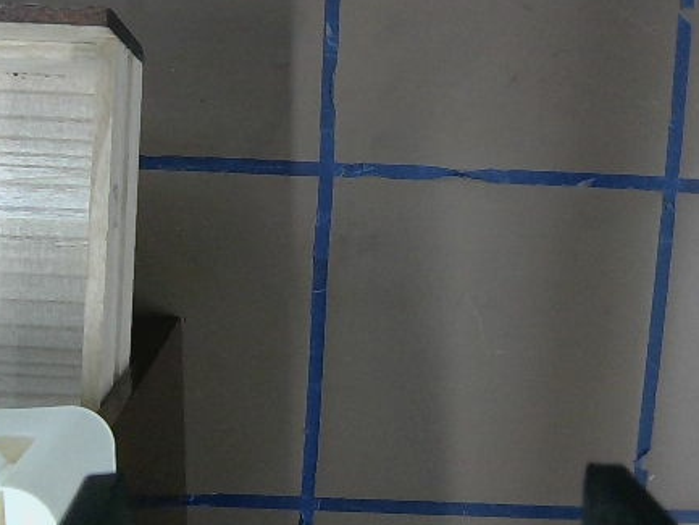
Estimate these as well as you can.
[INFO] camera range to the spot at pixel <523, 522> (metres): 0.563
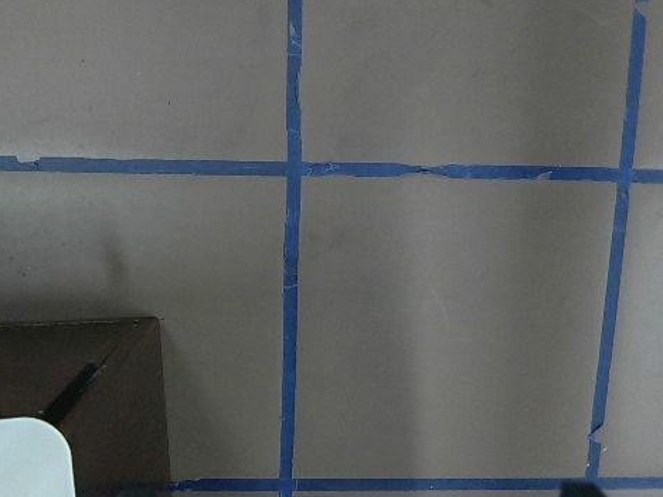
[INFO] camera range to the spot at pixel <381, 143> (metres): 0.462
